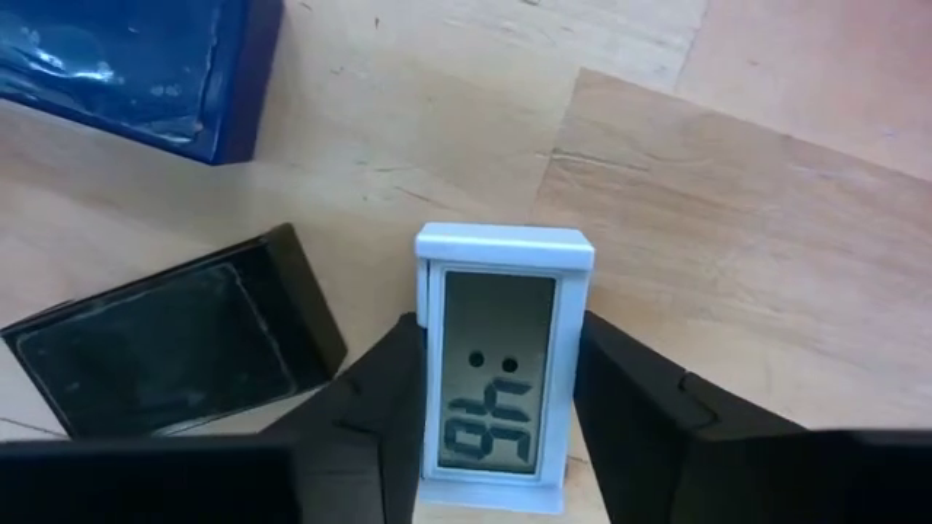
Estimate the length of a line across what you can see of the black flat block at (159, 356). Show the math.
Actual size: about 6.3 cm
Edges: (45, 398), (323, 298)
Size in pixels = sqrt((323 - 45)^2 + (398 - 298)^2) = 295 px
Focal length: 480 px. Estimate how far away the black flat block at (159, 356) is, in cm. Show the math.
Distance from the camera = focal length * actual size / size in pixels = 480 * 6.3 / 295 = 10.3 cm
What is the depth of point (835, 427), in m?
0.122
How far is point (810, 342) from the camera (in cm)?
11.6
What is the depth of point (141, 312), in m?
0.096
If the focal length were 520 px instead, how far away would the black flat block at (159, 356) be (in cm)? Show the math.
Distance from the camera = focal length * actual size / size in pixels = 520 * 6.3 / 295 = 11.1 cm
